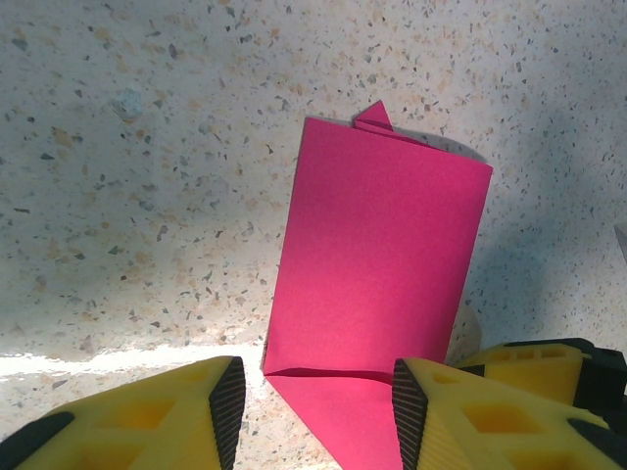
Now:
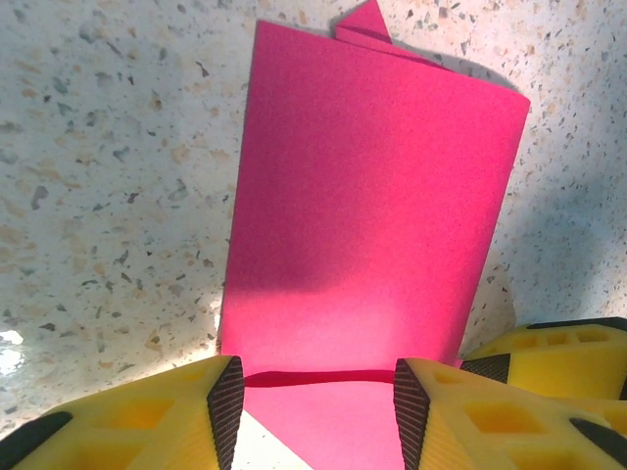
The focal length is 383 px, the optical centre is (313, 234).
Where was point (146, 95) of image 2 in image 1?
[233, 166]
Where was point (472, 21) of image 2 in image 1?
[447, 112]
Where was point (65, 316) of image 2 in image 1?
[167, 317]
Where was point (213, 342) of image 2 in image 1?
[262, 342]
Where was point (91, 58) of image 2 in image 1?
[203, 143]
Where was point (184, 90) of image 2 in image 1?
[257, 162]
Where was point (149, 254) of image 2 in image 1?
[225, 273]
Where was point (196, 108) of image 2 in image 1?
[264, 174]
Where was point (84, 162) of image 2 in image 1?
[192, 209]
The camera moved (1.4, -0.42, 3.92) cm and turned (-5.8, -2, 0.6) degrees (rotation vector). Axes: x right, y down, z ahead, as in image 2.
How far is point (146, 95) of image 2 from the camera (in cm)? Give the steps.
Same point in image 1: (233, 166)
Lens distortion: small
Without the rotation = (233, 166) rotated by (5.8, 2, -0.6) degrees = (244, 127)
Parallax in x = 244 - 146 = 98 px
Pixels from centre = 244 - 313 = -69 px
Depth = (focal length × move right - pixels from centre × move ahead) / parallax = (383 × 1.4 - (-69) × 3.92) / 98 = (536.2 - (-270.48)) / 98 = 806.68 / 98 = 8.2 cm
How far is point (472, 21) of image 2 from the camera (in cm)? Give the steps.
Same point in image 1: (447, 112)
Lens distortion: small
Without the rotation = (447, 112) rotated by (5.8, 2, -0.6) degrees = (466, 64)
Parallax in y = 64 - 21 = 43 px
Pixels from centre = 64 - 234 = -170 px
Depth = (focal length × move down - pixels from centre × move ahead) / parallax = (383 × (-0.42) - (-170) × 3.92) / 43 = (-160.86 - (-666.4)) / 43 = 505.54 / 43 = 11.8 cm
